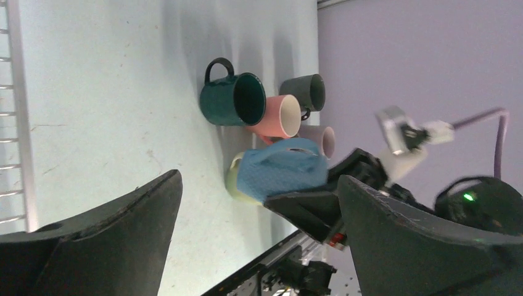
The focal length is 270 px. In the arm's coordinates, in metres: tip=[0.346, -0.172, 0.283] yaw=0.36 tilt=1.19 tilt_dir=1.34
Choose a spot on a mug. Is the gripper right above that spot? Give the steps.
Mug: pixel (233, 102)
Where the gripper would land: (73, 164)
Error right in the picture: about 0.186 m
Error up in the picture: about 0.090 m
Picture right, in the arm's axes = (cos(yaw), sin(yaw)) = (cos(0.36), sin(0.36)) = (0.936, 0.352)
Picture up, in the arm's axes = (-sin(yaw), cos(yaw)) = (-0.352, 0.936)
Move = error right * picture right + error up * picture up = 0.186 * (0.936, 0.352) + 0.090 * (-0.352, 0.936) = (0.142, 0.150) m
Goal = tip + move = (0.346, -0.172) + (0.142, 0.150) = (0.488, -0.022) m
Length of the move = sqrt(0.142^2 + 0.150^2) = 0.207 m
Lined up (within 0.02 m)? 0.207 >= 0.02, so no
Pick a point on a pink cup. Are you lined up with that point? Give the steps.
Pink cup: pixel (280, 123)
Where the gripper would land: (73, 164)
Error right in the picture: about 0.294 m
Error up in the picture: about 0.065 m
Picture right, in the arm's axes = (cos(yaw), sin(yaw)) = (cos(0.36), sin(0.36)) = (0.936, 0.352)
Picture up, in the arm's axes = (-sin(yaw), cos(yaw)) = (-0.352, 0.936)
Move = error right * picture right + error up * picture up = 0.294 * (0.936, 0.352) + 0.065 * (-0.352, 0.936) = (0.252, 0.164) m
Goal = tip + move = (0.346, -0.172) + (0.252, 0.164) = (0.598, -0.008) m
Length of the move = sqrt(0.252^2 + 0.164^2) = 0.301 m
Lined up (within 0.02 m)? 0.301 >= 0.02, so no
